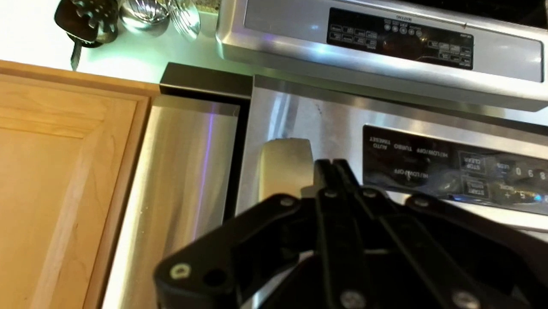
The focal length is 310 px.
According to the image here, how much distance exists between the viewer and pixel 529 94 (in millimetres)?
672

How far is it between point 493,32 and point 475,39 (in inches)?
2.00

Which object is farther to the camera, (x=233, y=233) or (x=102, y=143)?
(x=102, y=143)

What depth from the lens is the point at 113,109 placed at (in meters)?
0.333

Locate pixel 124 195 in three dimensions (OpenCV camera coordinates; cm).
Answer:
(-15.0, 4.0, 31.1)

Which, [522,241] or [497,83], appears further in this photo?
[497,83]

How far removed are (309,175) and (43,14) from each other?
842 mm

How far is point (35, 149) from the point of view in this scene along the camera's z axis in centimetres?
31.8

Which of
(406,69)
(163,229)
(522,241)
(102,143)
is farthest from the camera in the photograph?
(406,69)

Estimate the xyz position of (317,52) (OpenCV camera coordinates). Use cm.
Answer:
(8.3, -20.3, 62.3)

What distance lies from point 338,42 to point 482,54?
0.317 metres

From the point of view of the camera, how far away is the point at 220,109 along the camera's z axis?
0.274 m

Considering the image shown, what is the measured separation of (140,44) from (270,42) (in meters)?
0.319

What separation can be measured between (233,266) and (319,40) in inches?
23.65

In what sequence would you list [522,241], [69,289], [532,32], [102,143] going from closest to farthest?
[522,241], [69,289], [102,143], [532,32]

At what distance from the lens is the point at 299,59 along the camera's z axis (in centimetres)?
62.8

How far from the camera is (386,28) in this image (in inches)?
25.53

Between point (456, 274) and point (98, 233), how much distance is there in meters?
0.304

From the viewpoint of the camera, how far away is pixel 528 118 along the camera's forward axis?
804mm

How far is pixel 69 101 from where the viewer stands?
1.089 feet

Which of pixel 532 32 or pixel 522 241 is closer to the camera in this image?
pixel 522 241

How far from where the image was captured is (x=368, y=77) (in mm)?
648

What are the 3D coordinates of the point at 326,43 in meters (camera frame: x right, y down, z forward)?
(0.101, -0.223, 0.627)
